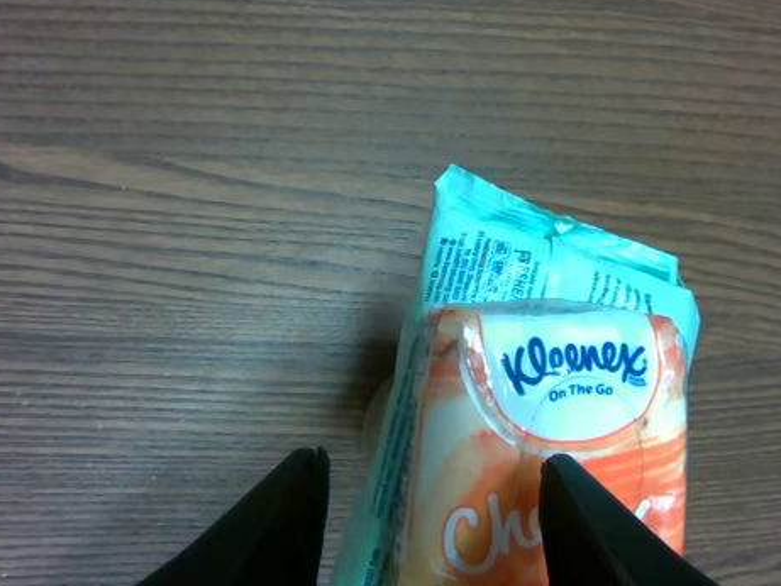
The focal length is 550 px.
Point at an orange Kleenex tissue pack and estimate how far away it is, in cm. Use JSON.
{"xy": [549, 334], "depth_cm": 10.5}
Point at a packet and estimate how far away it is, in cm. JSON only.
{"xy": [507, 253], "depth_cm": 13.5}
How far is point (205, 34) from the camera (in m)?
0.235
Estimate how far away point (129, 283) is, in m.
0.209
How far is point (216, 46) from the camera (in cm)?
23.5
